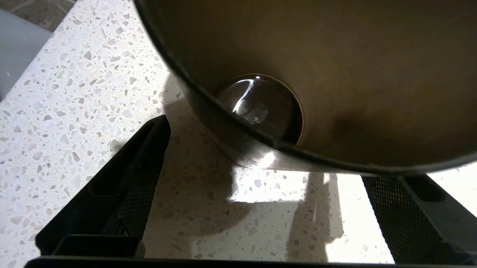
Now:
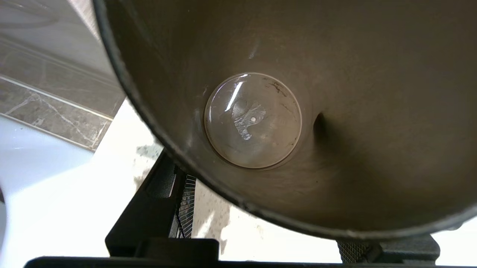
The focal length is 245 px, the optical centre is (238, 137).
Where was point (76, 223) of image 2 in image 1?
[79, 30]
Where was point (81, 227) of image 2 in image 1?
[86, 36]
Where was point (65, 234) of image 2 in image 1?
[60, 41]
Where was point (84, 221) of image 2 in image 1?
[91, 29]
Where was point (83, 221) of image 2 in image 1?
[90, 28]
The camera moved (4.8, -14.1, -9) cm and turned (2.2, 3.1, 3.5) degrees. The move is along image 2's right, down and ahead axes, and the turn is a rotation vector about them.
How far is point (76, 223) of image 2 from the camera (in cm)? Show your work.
In image 1: (79, 30)
Lens distortion: small
With the camera's turn undone = (79, 30) rotated by (-2.2, -3.1, -3.5) degrees = (56, 48)
Shift in y = 48 - 223 = -175 px
Pixels from centre = 48 - 137 = -89 px
Depth = (focal length · move down - pixels from centre · move ahead) / shift = (245 · (-14.1) - (-89) · (-9)) / (-175) = (-3454.5 - 801) / (-175) = -4255.5 / (-175) = 24.3 cm
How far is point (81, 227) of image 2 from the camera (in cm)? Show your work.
In image 1: (86, 36)
Lens distortion: small
With the camera's turn undone = (86, 36) rotated by (-2.2, -3.1, -3.5) degrees = (64, 53)
Shift in y = 53 - 227 = -174 px
Pixels from centre = 53 - 137 = -84 px
Depth = (focal length · move down - pixels from centre · move ahead) / shift = (245 · (-14.1) - (-84) · (-9)) / (-174) = (-3454.5 - 756) / (-174) = -4210.5 / (-174) = 24.2 cm
